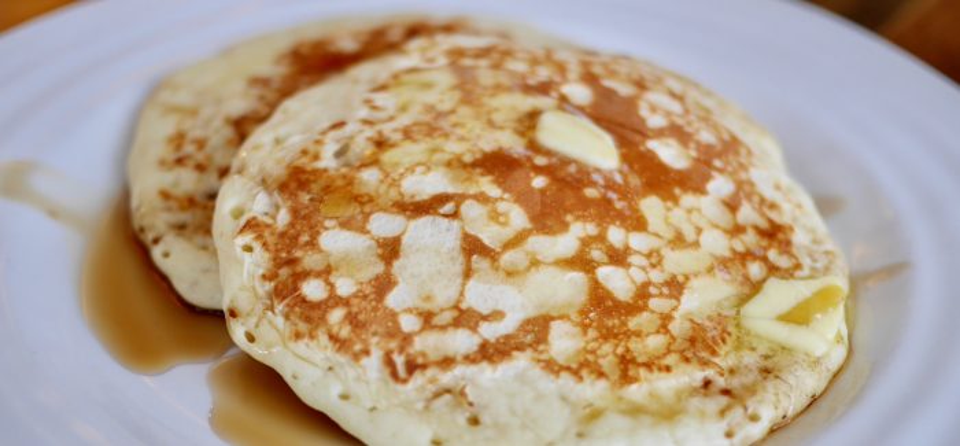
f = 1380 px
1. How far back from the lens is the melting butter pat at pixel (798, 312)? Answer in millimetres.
About 261 millimetres.
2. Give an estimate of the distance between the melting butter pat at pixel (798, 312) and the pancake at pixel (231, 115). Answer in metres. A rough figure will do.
Just about 0.13 metres.
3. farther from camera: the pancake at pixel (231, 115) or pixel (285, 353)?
I think the pancake at pixel (231, 115).
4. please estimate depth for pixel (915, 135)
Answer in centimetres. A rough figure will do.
Maybe 32 centimetres.
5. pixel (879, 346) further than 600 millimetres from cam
Nope.
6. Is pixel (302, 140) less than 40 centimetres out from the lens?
Yep.
